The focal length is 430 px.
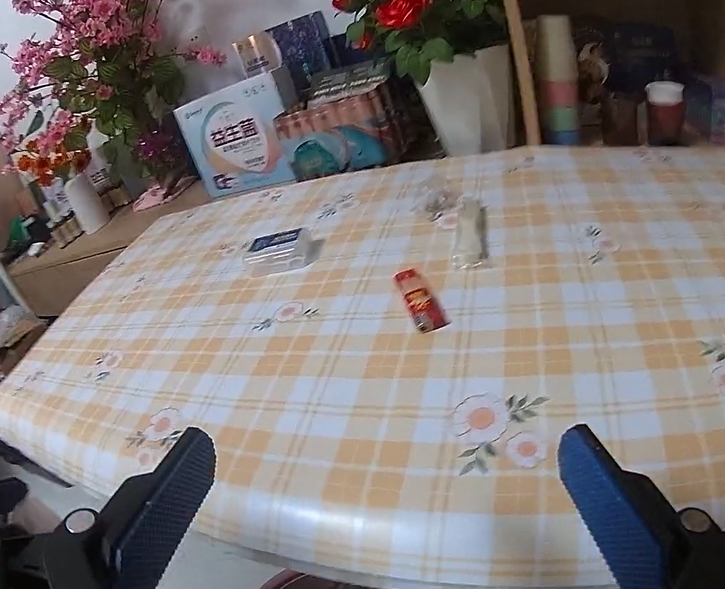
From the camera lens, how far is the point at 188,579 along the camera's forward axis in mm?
672

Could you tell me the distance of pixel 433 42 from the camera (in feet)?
1.678

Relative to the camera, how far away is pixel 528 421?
0.248m

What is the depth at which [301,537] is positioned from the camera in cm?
23.5

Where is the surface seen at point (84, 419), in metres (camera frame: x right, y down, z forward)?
(-0.300, 0.129, 0.375)

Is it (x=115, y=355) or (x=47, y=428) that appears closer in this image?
(x=47, y=428)

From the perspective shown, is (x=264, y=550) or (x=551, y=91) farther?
(x=551, y=91)

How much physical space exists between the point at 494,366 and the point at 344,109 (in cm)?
53.2

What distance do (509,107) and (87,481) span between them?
77.1 centimetres

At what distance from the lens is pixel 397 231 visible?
493 millimetres

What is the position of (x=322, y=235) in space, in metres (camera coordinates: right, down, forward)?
(-0.051, -0.074, 0.540)

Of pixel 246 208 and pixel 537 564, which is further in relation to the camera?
pixel 246 208

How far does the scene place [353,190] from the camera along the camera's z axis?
25.15 inches

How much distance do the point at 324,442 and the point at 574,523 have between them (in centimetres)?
17.0

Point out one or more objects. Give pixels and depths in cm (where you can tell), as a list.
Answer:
- red wrapper [420, 302]: 36.0 cm
- clear wrapper [468, 232]
- small box [279, 251]: 48.3 cm

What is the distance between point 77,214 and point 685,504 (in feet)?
5.081

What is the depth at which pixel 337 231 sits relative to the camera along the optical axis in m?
0.536

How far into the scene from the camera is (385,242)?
481 mm
